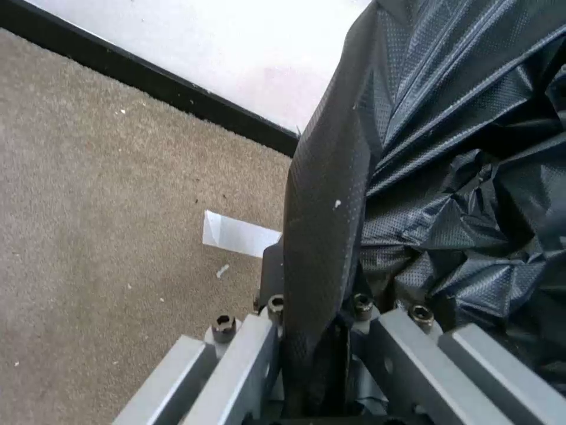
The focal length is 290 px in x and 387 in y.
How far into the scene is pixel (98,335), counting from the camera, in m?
Estimated at 0.389 m.
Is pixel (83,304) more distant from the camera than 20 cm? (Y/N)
Y
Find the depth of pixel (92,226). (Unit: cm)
Somewhere near 42.7 cm.
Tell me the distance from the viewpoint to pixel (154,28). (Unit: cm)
Estimated at 46.6 cm.
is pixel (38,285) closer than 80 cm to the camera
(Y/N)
Y
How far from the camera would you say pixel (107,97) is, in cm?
About 50.3 cm from the camera.
